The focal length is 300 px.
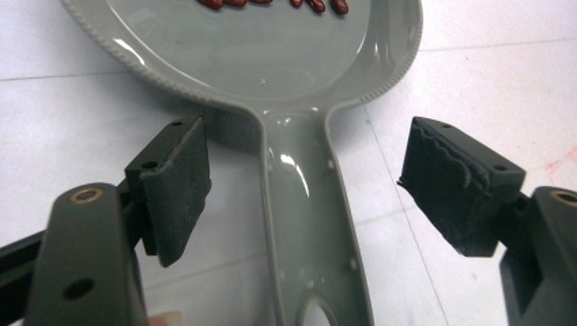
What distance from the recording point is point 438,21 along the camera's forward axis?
205 mm

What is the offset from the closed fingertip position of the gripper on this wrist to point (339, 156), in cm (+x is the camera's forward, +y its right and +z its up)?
(4.0, 2.1, -0.1)

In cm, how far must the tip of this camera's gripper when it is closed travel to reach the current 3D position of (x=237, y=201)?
3.9

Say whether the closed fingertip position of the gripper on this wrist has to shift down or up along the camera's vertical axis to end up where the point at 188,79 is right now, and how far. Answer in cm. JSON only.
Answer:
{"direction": "up", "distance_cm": 2.9}

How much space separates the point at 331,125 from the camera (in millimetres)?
153

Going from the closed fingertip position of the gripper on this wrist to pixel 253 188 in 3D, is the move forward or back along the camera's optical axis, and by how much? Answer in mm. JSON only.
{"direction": "forward", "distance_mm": 24}

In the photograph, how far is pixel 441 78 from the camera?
0.187 m

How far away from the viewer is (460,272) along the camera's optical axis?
0.145 m

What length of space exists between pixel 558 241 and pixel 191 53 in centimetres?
12.9

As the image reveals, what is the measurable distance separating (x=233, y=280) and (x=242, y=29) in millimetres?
114

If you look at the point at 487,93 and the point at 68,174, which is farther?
the point at 487,93

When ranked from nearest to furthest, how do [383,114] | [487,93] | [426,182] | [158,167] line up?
[158,167] → [426,182] → [383,114] → [487,93]

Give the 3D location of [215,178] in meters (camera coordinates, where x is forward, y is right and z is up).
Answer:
(0.128, -0.032, -0.007)

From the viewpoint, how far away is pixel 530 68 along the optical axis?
215 mm

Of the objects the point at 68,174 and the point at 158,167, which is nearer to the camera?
the point at 158,167

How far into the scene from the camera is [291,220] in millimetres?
85

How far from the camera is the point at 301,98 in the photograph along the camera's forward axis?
0.128m

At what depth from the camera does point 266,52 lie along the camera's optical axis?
139 mm

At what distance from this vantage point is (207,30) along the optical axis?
5.21 inches

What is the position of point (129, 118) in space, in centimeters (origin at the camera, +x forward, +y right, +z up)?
(12.7, -6.9, 1.9)

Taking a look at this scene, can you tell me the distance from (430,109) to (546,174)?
87mm

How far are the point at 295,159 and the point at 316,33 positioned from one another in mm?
95

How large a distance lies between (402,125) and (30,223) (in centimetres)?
17.3

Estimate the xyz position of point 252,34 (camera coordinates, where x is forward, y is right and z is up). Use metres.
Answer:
(0.142, -0.017, 0.062)

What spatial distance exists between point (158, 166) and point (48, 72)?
0.317 ft

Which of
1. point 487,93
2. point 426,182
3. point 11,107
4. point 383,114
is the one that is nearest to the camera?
point 426,182

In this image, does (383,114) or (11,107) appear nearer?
(11,107)
